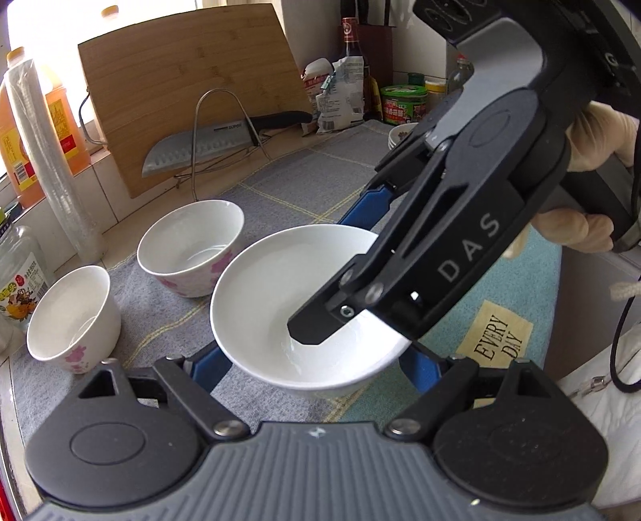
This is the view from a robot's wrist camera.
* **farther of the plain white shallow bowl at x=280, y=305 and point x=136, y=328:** Point x=136, y=328
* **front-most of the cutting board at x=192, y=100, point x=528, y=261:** Point x=528, y=261
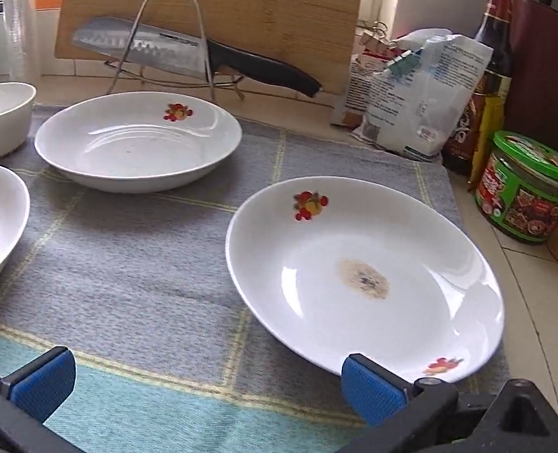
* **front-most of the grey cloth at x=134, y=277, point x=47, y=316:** Point x=47, y=316
